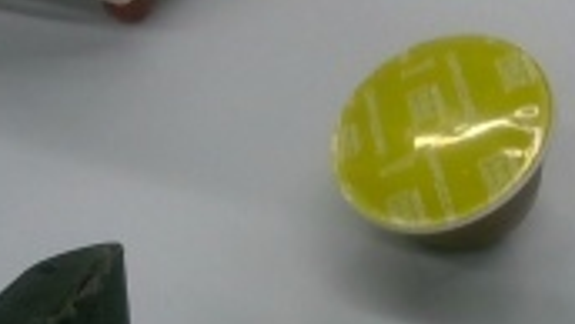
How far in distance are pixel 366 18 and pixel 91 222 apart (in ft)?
0.401

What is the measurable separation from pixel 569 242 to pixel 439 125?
5.2 cm

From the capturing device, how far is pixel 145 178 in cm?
21.6

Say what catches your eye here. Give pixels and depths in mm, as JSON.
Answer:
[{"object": "yellow-lidded capsule", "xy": [446, 141], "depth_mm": 163}]

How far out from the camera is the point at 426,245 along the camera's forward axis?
0.617 feet

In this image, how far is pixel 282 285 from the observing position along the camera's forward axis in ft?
0.602

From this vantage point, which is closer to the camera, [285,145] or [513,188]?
[513,188]

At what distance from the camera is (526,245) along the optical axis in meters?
0.185

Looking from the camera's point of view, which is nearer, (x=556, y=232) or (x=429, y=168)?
(x=429, y=168)

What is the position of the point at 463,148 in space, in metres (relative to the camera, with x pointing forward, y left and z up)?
(0.160, -0.039, 0.003)

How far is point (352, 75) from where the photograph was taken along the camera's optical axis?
0.241m

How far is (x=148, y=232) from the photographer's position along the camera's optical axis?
20.1 centimetres

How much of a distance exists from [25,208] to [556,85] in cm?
16.6

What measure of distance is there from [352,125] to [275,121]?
0.053 meters

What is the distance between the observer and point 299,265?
0.188 meters

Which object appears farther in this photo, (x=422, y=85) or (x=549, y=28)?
(x=549, y=28)

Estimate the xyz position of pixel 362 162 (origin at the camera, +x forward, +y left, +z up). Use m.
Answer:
(0.172, -0.018, 0.000)

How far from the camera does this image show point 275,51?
0.835ft
